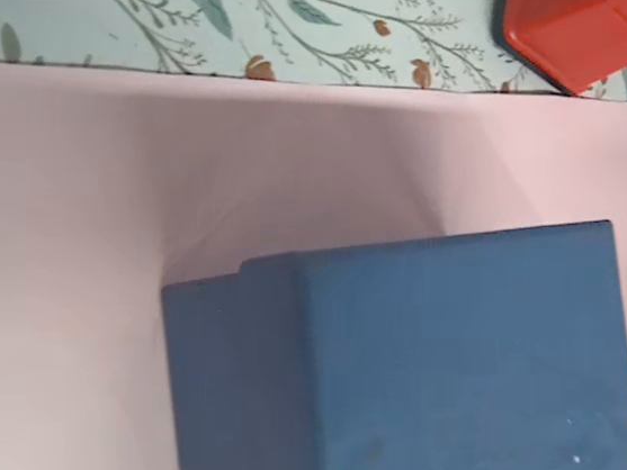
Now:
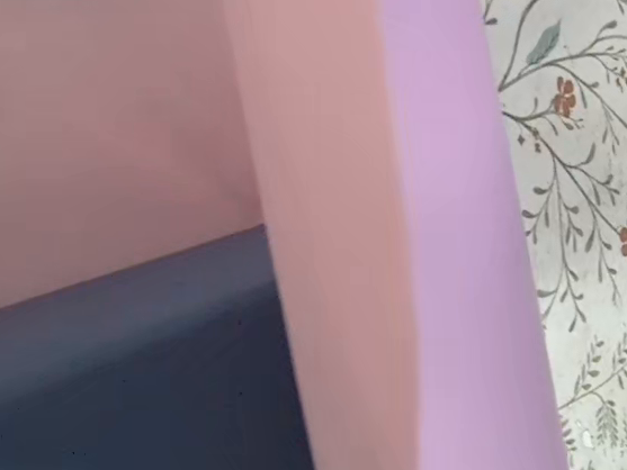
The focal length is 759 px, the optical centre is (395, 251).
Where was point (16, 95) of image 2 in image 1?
[327, 144]
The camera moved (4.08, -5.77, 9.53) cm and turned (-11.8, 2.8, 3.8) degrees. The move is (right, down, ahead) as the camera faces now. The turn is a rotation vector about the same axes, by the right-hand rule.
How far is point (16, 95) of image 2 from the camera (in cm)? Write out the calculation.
Same point in image 1: (327, 144)
Lens distortion: small, but non-square pixels can throw off triangulation
Depth by eye ~ 16.6 cm
